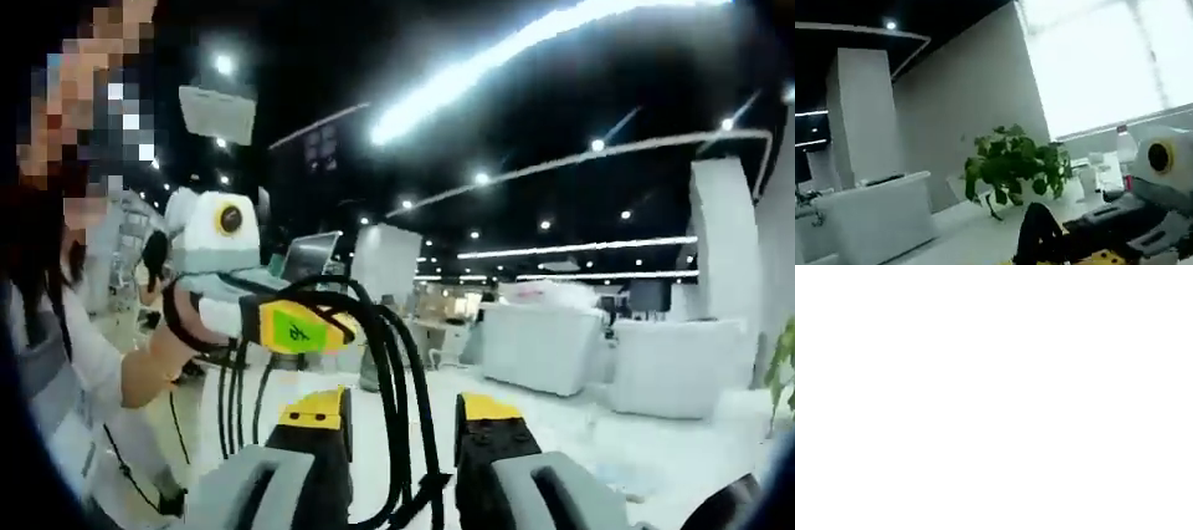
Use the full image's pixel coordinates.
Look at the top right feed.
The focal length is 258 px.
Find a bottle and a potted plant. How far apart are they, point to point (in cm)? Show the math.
Bottle: at (1121, 141), depth ≈ 68.4 cm
Potted plant: at (1014, 166), depth ≈ 90.6 cm
Gap across the image ≈ 32.0 cm
Depth gap = 90.6 − 68.4 = 22.2 cm
Total distance = √(gap across the image² + depth gap²) = √(32.0² + 22.2²) = 38.9 cm
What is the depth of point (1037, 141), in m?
2.86
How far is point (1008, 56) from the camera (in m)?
2.96
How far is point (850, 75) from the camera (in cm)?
253.2
